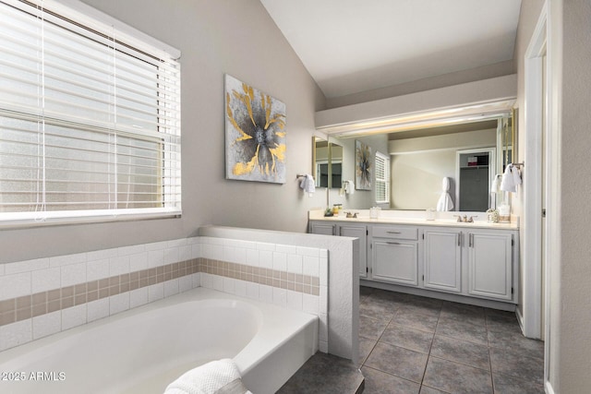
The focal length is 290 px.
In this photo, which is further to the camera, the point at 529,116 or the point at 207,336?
the point at 529,116

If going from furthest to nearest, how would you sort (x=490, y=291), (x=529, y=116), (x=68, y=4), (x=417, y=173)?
(x=417, y=173) → (x=490, y=291) → (x=529, y=116) → (x=68, y=4)

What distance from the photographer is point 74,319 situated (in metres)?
1.56

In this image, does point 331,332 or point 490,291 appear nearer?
point 331,332

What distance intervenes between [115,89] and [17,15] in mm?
500

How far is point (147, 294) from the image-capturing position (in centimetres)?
190

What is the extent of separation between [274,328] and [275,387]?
262mm

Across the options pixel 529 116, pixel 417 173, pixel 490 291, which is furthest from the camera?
pixel 417 173

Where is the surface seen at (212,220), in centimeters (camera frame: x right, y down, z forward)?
(-67, 19, 238)

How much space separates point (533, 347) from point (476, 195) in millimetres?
1606

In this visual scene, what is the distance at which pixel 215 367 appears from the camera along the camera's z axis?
43.5 inches

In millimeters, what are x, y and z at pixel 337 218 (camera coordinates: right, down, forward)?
(550, 278, 3836)

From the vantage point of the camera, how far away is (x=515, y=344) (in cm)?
214

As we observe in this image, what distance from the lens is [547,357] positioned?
1.60 meters

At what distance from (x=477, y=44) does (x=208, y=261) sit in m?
3.32

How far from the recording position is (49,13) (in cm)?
153

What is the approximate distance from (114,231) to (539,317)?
3.04 m

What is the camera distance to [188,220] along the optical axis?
2.18 meters

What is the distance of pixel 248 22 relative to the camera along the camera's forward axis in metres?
2.78

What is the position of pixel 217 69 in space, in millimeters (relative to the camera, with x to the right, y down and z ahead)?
(-642, -1049, 2412)

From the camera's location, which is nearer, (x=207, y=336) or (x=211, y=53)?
(x=207, y=336)

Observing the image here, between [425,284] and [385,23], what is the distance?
8.84 ft

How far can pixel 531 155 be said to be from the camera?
217 centimetres
